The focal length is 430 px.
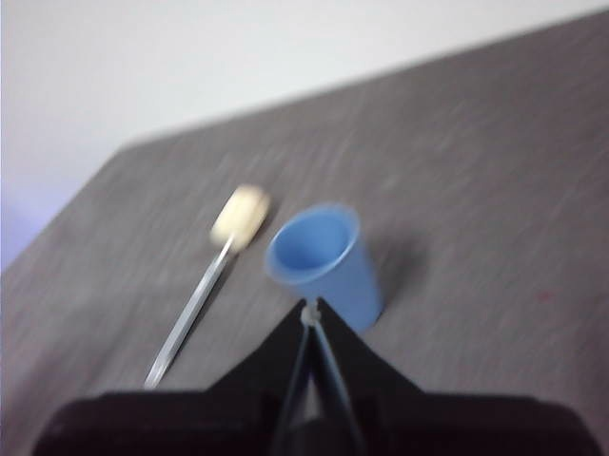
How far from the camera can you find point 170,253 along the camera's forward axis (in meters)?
0.64

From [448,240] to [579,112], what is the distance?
22.0 centimetres

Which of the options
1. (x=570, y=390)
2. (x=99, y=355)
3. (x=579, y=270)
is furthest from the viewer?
(x=99, y=355)

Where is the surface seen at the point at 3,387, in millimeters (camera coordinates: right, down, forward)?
(-414, 216, 573)

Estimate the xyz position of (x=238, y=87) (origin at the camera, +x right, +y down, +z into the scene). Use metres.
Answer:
(-0.148, -0.280, 0.864)

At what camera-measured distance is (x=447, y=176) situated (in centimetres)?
50.2

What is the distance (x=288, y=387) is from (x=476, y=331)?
12.34 inches

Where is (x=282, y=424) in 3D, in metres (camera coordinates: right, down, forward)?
(-0.005, 0.036, 0.079)

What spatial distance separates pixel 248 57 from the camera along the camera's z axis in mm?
809

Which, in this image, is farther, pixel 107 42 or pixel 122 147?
pixel 122 147

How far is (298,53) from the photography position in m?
0.78

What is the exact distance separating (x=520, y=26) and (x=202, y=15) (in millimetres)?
530

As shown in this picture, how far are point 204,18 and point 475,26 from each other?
1.516ft

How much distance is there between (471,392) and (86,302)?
548mm

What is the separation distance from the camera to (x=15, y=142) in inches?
43.73

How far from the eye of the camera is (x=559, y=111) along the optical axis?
0.50 metres

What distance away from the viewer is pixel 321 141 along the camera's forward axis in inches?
26.76

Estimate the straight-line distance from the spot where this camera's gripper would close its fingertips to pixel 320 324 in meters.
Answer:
0.02

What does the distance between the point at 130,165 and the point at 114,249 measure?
30.1 centimetres

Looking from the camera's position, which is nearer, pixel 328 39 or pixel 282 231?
pixel 282 231

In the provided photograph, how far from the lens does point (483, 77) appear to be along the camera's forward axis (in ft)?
2.02

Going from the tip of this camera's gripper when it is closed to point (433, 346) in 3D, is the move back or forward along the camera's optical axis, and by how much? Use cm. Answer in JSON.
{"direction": "forward", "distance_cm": 23.2}

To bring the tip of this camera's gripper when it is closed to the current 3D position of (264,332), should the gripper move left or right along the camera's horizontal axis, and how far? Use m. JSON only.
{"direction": "left", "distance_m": 0.051}

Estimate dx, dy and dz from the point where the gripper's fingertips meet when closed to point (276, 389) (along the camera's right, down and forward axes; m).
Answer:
(-0.006, 0.004, -0.055)

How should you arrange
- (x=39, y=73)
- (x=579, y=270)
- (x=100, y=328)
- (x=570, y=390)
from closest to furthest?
(x=570, y=390), (x=579, y=270), (x=100, y=328), (x=39, y=73)

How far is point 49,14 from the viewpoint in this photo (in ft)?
2.73

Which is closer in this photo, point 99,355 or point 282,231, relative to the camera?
point 282,231
